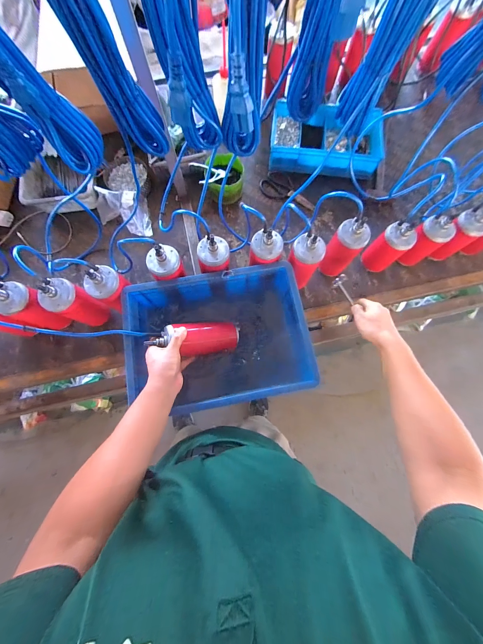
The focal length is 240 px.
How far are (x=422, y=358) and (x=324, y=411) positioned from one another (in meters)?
0.827

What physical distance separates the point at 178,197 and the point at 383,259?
624mm

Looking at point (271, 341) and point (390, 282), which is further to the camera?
point (390, 282)

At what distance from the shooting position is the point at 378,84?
1.185 ft

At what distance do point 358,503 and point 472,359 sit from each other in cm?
112.2

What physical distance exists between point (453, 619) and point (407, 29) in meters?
0.613

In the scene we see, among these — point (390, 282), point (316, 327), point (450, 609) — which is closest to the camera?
point (450, 609)

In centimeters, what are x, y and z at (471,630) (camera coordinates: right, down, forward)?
(16.6, 22.4, 17.5)

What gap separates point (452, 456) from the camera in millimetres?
333

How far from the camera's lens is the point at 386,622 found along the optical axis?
18.3 centimetres

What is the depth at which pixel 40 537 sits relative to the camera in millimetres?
300

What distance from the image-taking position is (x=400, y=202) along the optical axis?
2.577 ft

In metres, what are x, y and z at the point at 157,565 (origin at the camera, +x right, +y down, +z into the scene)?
(-0.075, 0.219, 0.218)

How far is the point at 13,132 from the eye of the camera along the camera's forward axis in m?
0.357

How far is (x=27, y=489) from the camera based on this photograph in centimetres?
137.6

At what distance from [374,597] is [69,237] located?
961 millimetres

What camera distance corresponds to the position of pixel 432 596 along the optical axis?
203 mm

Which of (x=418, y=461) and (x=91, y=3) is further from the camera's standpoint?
(x=418, y=461)

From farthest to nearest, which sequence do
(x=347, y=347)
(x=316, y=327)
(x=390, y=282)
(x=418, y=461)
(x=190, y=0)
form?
(x=347, y=347) → (x=316, y=327) → (x=390, y=282) → (x=418, y=461) → (x=190, y=0)

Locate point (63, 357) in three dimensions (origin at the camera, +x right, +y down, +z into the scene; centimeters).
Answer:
(-49.4, 9.8, 67.2)

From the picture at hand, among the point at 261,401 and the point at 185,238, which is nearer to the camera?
the point at 185,238

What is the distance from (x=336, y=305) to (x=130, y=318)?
0.547 meters

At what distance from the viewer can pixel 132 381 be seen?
0.509 meters
